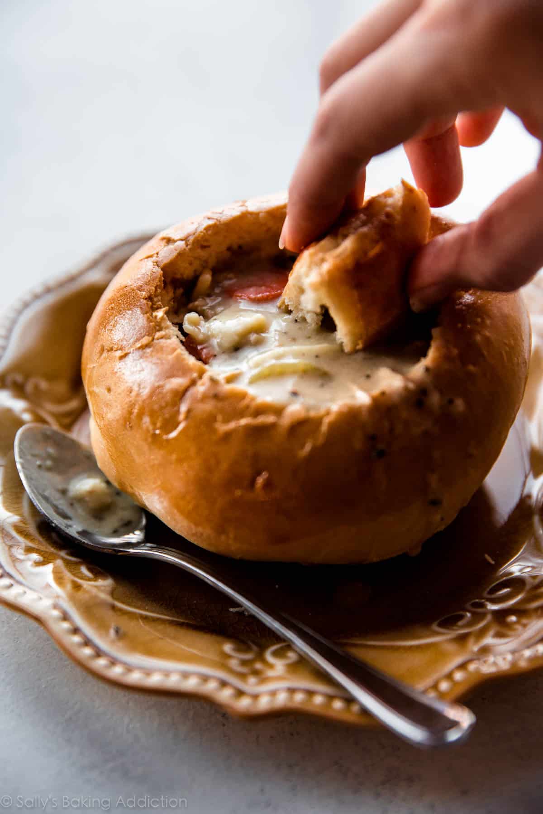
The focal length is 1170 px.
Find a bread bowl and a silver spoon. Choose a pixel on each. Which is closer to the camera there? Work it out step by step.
Bread bowl: pixel (287, 437), depth: about 34.1 cm
Silver spoon: pixel (122, 532), depth: about 38.7 cm
Comparison: 34.1 < 38.7
Closer to the camera: bread bowl
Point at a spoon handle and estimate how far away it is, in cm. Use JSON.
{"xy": [337, 663], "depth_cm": 32.9}
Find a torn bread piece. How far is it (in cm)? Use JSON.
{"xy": [362, 268], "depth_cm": 34.9}
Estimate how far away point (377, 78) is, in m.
0.295
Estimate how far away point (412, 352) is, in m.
0.361
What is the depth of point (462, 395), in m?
0.352
